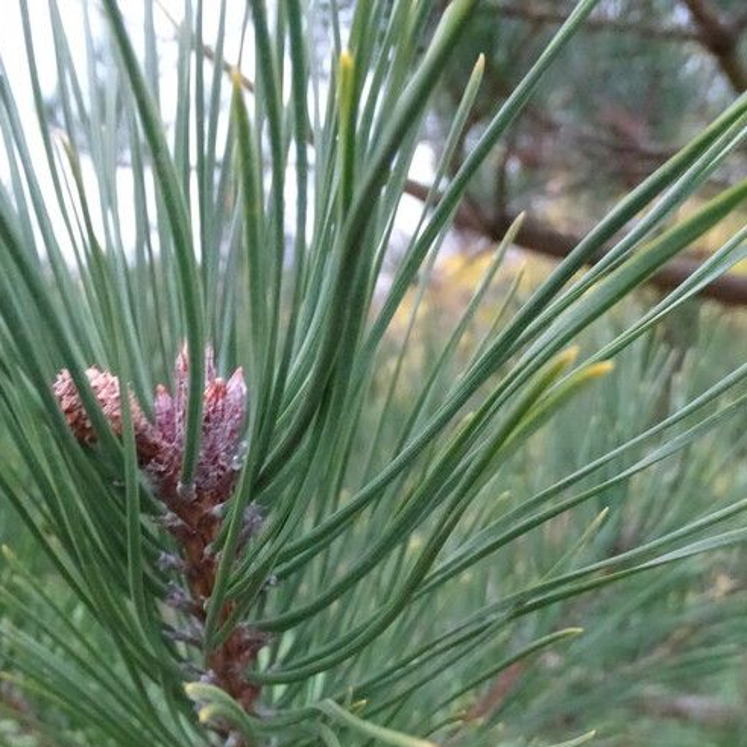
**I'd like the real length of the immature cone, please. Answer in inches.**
0.8 in

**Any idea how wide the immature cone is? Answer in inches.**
0.6 in

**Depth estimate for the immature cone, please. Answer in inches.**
12.1 in

